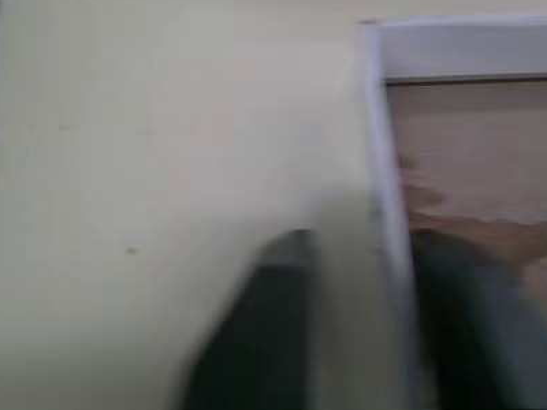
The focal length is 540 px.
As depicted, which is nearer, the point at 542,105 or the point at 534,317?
the point at 534,317

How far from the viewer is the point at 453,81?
0.384 ft

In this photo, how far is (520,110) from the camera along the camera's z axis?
0.114m

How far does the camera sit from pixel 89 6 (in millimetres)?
131

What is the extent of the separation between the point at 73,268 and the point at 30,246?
1.1 centimetres

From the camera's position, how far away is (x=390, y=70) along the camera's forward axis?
11.5 centimetres

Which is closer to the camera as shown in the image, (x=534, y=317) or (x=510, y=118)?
(x=534, y=317)

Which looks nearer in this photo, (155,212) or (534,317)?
(534,317)

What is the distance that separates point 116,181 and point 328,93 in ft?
0.160

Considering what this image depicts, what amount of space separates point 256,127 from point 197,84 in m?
0.018

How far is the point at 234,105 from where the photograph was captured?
0.119m

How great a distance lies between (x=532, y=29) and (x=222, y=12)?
6.9 centimetres

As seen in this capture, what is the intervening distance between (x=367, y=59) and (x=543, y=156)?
0.043 m

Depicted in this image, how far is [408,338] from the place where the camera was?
0.083m

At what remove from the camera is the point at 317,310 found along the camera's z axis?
0.091 meters

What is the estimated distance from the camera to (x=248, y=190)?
0.111m

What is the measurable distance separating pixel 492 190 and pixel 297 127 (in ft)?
0.140

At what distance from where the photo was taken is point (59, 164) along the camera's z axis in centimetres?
11.7

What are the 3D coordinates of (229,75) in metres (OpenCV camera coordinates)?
(-0.010, -0.029, 0.122)

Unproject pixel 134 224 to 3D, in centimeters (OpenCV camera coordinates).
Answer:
(-2.8, 0.4, 11.0)

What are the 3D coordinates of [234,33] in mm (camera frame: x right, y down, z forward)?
(-9, -40, 126)
